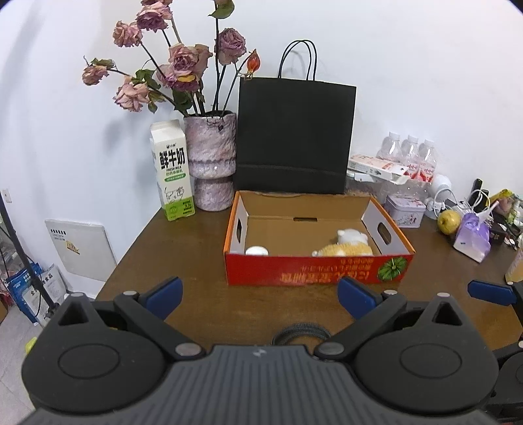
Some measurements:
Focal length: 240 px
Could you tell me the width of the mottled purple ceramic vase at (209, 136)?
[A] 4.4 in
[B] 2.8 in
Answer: [A] 4.4 in
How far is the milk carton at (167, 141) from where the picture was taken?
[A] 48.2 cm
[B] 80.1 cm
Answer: [A] 48.2 cm
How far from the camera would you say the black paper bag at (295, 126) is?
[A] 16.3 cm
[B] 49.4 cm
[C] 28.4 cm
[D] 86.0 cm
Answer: [B] 49.4 cm
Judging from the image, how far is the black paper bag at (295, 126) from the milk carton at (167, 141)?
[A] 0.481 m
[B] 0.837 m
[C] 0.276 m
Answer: [C] 0.276 m
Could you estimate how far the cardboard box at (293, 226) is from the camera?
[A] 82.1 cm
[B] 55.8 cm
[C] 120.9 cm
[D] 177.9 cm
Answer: [B] 55.8 cm
